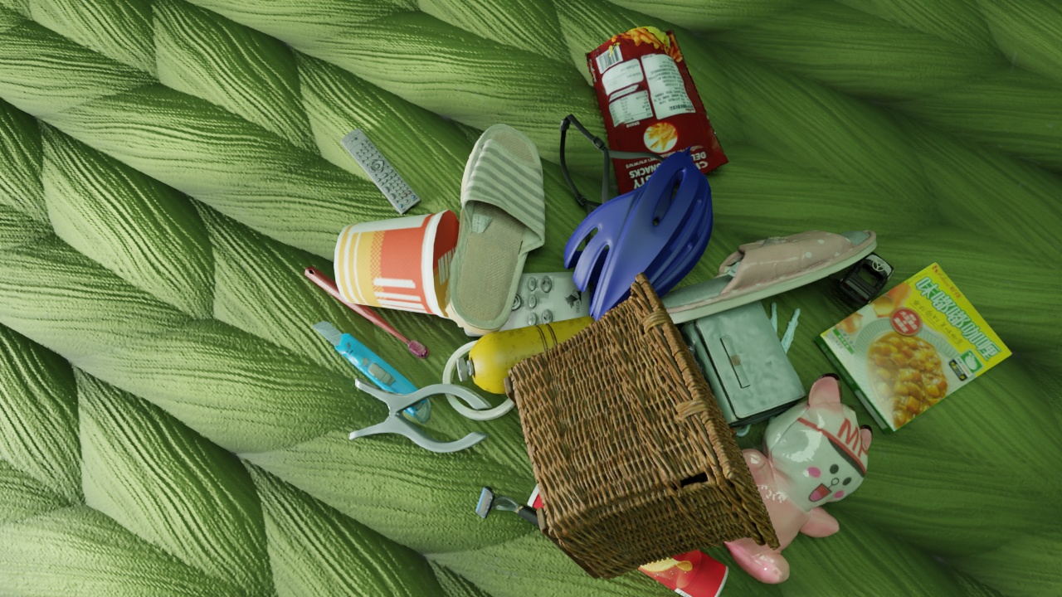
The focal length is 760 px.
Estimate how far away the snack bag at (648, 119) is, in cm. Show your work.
Opposite edges: (606, 40), (641, 185)
Physical span across the line of sight ≈ 18.7 cm
Span in the image = √((641 − 606)² + (185 − 40)²) = 149 px
Distance from the camera = focal length × physical span / span in the image = 760 × 18.7 / 149 = 95.4 cm
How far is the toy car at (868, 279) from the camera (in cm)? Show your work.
Opposite edges: (885, 260), (845, 300)
Physical span across the line of sight ≈ 6.5 cm
Span in the image = √((885 − 845)² + (300 − 260)²) = 57 px
Distance from the camera = focal length × physical span / span in the image = 760 × 6.5 / 57 = 86.7 cm
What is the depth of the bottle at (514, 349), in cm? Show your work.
Opposite edges: (490, 393), (586, 315)
Physical span across the line of sight ≈ 13.8 cm
Span in the image = √((586 − 490)² + (393 − 315)²) = 124 px
Distance from the camera = focal length × physical span / span in the image = 760 × 13.8 / 124 = 84.6 cm
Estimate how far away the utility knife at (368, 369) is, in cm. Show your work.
Opposite edges: (324, 321), (428, 419)
Physical span across the line of sight ≈ 17.0 cm
Span in the image = √((428 − 324)² + (419 − 321)²) = 143 px
Distance from the camera = focal length × physical span / span in the image = 760 × 17.0 / 143 = 90.3 cm
